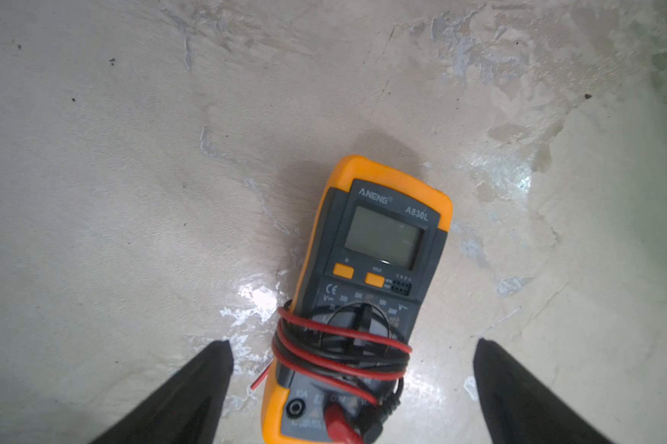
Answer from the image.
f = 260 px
Prompt: am I lined up on the multimeter at pixel (382, 217) to within 5 centimeters
(yes/no)
Response: yes

Prompt: Question for the scene: gripper goes 12 centimeters ahead in its facing direction — is the multimeter at pixel (382, 217) still beyond it? (yes/no)
Response: no

